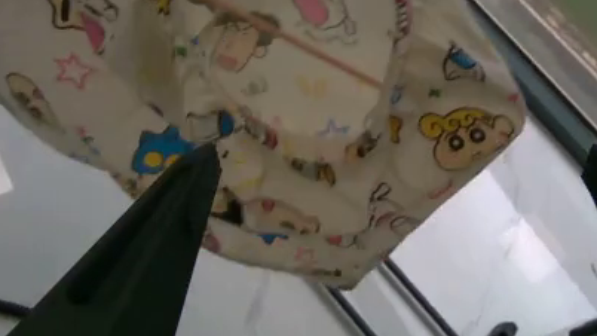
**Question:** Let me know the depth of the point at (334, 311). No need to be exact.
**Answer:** 1023 mm

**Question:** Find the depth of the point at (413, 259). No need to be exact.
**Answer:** 1068 mm

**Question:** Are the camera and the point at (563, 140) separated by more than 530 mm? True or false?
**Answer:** true

